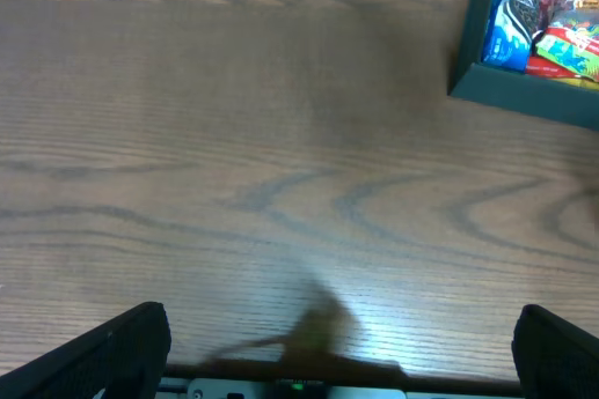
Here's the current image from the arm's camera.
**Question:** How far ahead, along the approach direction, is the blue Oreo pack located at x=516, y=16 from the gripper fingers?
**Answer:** Approximately 27.3 centimetres

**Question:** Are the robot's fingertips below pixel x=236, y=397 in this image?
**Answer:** No

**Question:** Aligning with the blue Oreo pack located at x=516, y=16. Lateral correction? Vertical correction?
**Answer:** 14.9 centimetres right; 6.6 centimetres up

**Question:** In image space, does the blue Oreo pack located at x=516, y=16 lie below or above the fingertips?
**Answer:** Above

